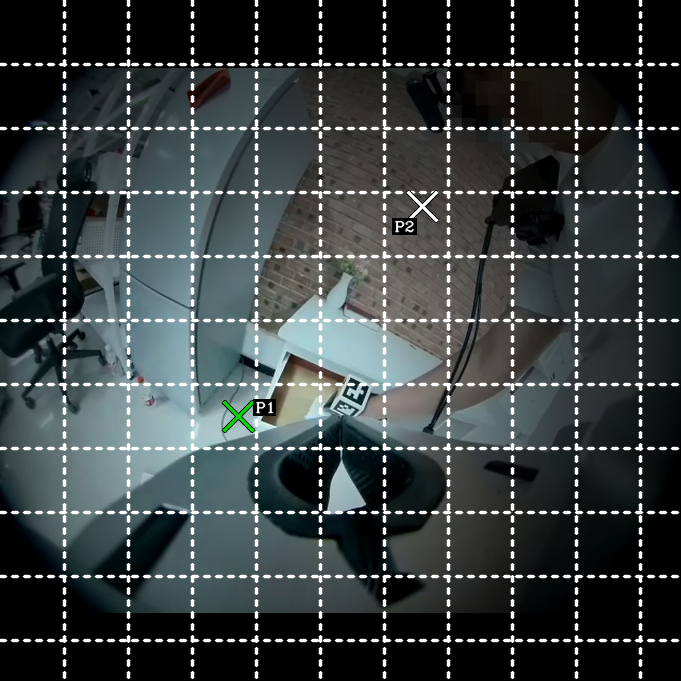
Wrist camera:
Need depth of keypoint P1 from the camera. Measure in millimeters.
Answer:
896
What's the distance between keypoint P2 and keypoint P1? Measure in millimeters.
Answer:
1840
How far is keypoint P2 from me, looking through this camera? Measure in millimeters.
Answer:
815
